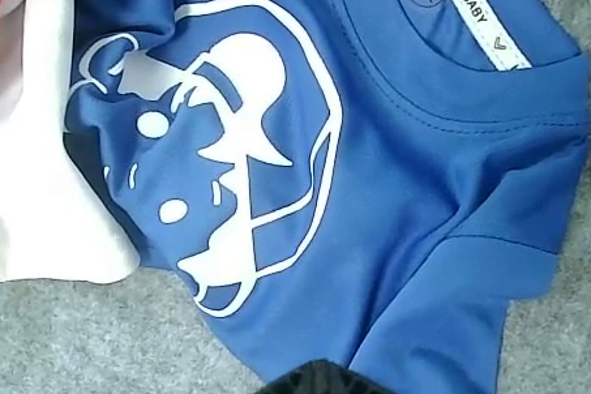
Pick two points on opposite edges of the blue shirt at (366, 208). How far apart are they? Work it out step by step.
Actual size ~ 17.9 cm
Opposite edges: (108, 208), (569, 208)
Size in pixels = 569 - 108 = 461 px
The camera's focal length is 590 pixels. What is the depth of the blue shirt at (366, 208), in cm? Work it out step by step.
Distance from the camera = focal length * actual size / size in pixels = 590 * 17.9 / 461 = 22.9 cm
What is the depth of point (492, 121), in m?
0.224
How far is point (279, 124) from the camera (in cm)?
22.8
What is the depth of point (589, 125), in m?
0.219
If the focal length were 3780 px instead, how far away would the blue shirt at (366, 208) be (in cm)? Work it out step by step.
Distance from the camera = focal length * actual size / size in pixels = 3780 * 17.9 / 461 = 146.8 cm
